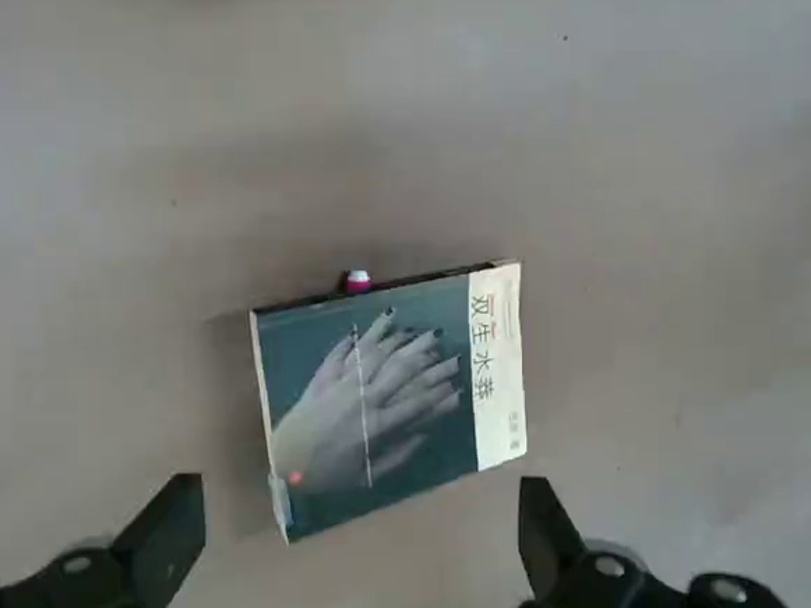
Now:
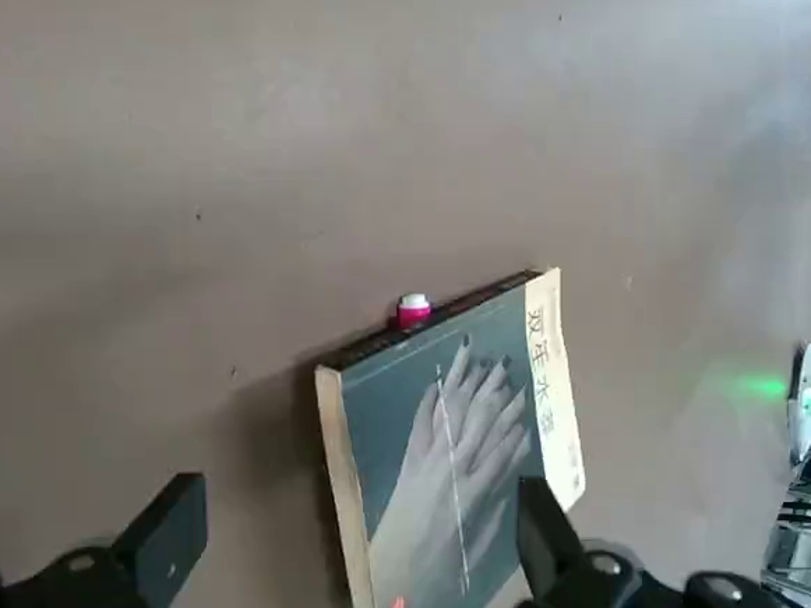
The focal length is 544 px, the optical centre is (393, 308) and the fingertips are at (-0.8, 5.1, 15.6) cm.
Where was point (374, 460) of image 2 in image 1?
[281, 379]
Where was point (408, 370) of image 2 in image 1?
[322, 323]
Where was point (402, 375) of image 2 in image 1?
[316, 326]
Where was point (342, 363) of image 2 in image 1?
[263, 311]
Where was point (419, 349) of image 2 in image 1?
[336, 310]
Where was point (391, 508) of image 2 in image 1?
[293, 413]
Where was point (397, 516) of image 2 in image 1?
[299, 420]
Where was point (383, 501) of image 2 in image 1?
[286, 407]
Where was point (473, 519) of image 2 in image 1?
[382, 440]
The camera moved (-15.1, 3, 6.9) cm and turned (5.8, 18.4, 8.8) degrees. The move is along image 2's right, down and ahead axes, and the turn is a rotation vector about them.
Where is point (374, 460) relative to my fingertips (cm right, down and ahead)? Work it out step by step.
Same point in image 1: (281, 379)
Lens distortion: small
Corrected for the turn = (281, 379) rotated by (-5.8, -18.4, -8.8) degrees = (94, 483)
Disparity in x = 94 - 374 = -280 px
Pixels from centre = 94 - 393 = -299 px
Depth = (focal length × move right - pixels from centre × move ahead) / disparity = (544 × (-15.1) - (-299) × 6.9) / (-280) = (-8214.4 - (-2063.1)) / (-280) = -6151.3 / (-280) = 22.0 cm
Right of the camera = (x - centre x) × depth / focal length = (374 - 393) × 22.0 / 544 = -0.8 cm
Down from the camera = (y - centre y) × depth / focal length = (460 - 308) × 22.0 / 544 = 6.1 cm
Offset = (right, down, depth) - fingertips = (-0.8, 6.1, 22.0) - (-0.8, 5.1, 15.6) = (0.0, 1.0, 6.4) cm
Would closing now pinch that exact spot? no
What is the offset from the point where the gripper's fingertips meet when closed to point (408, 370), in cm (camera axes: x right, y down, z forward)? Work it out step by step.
Same point in image 1: (322, 323)
Lens distortion: small
Corrected for the turn = (322, 323) rotated by (-5.8, -18.4, -8.8) degrees = (137, 410)
Disparity in x = 137 - 408 = -271 px
Pixels from centre = 137 - 393 = -256 px
Depth = (focal length × move right - pixels from centre × move ahead) / disparity = (544 × (-15.1) - (-256) × 6.9) / (-271) = (-8214.4 - (-1766.4)) / (-271) = -6448 / (-271) = 23.8 cm
Right of the camera = (x - centre x) × depth / focal length = (408 - 393) × 23.8 / 544 = 0.7 cm
Down from the camera = (y - centre y) × depth / focal length = (370 - 308) × 23.8 / 544 = 2.7 cm
Offset = (right, down, depth) - fingertips = (0.7, 2.7, 23.8) - (-0.8, 5.1, 15.6) = (1.5, -2.4, 8.2) cm
Would closing now pinch that exact spot? no
